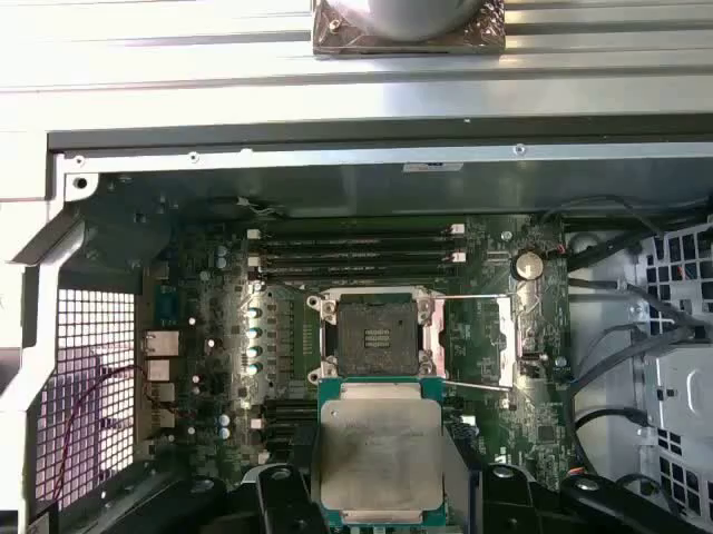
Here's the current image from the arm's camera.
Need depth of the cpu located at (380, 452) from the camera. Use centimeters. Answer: approximately 15.7 cm
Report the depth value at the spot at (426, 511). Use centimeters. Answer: approximately 15.6 cm
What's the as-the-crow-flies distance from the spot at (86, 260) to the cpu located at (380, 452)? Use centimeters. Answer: approximately 17.8 cm
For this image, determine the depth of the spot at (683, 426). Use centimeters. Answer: approximately 24.0 cm
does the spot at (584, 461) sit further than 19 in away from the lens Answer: nope
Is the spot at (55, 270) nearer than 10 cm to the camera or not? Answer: nope
